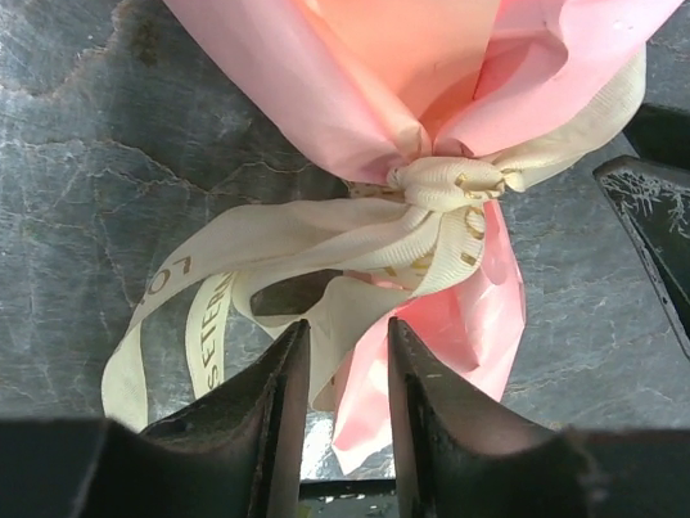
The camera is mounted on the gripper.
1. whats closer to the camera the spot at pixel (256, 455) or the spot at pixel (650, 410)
the spot at pixel (256, 455)
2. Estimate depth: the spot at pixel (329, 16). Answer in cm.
10.3 centimetres
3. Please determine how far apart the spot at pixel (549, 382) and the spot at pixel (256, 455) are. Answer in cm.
26.1 centimetres
